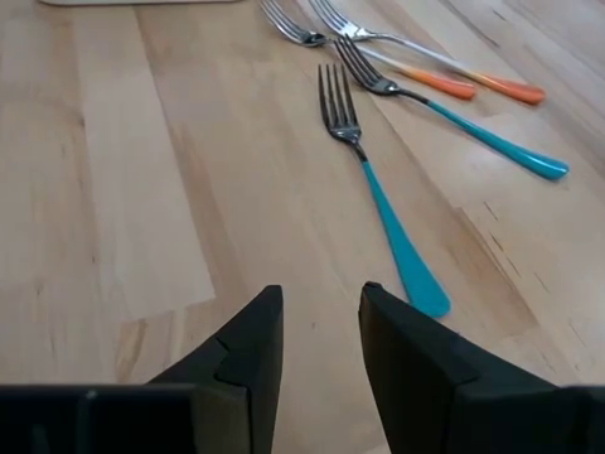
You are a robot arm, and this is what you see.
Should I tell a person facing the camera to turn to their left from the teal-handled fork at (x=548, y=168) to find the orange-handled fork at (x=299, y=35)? no
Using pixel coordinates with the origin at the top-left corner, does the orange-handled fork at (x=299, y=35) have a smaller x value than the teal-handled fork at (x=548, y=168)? yes
